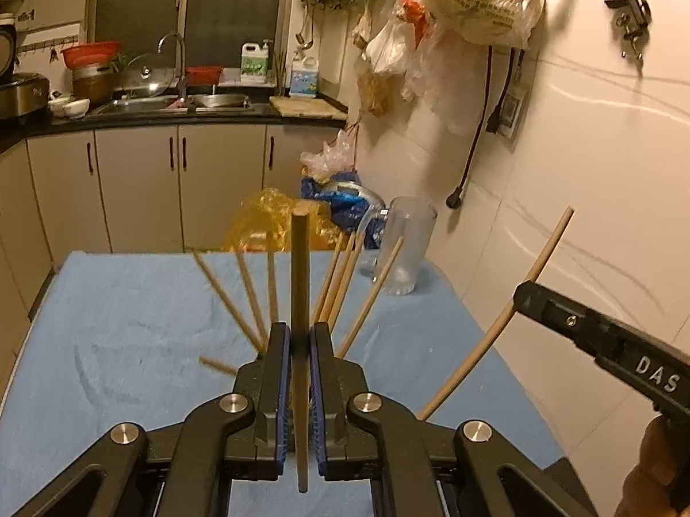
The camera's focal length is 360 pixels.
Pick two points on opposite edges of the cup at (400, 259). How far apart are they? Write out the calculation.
Physical size ≈ 16.8 cm
Edges: (392, 293), (416, 197)
Apparent size = √((416 - 392)² + (293 - 197)²) = 99 px
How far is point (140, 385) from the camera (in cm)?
37.2
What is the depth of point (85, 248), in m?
1.48
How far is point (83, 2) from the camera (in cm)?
126.7
